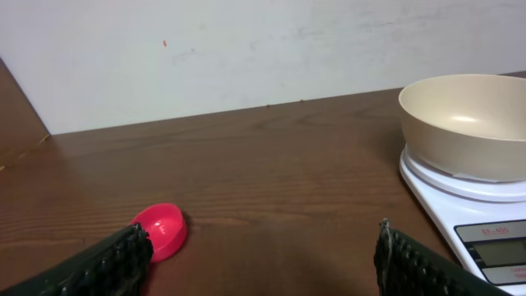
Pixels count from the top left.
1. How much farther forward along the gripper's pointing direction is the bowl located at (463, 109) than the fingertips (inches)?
about 11 inches
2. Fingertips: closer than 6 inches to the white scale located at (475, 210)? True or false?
false
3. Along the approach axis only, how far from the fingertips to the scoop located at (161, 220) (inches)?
about 7 inches
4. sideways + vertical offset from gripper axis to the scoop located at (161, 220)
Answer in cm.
left: 12 centimeters; down: 14 centimeters
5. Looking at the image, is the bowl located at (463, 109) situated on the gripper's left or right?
right
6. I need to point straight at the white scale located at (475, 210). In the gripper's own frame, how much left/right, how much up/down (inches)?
right: 8 inches; down: 4 inches
